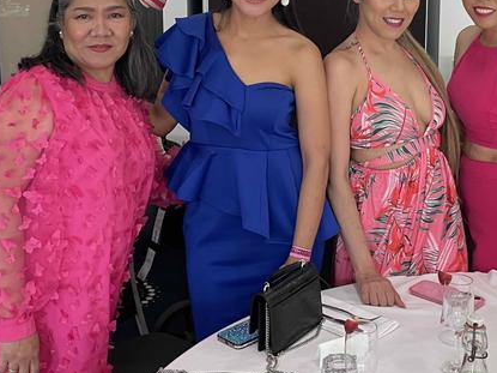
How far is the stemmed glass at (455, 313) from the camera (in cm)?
174.0
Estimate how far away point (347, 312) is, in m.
1.857
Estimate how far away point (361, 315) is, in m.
1.846
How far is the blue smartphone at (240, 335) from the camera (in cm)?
172.5
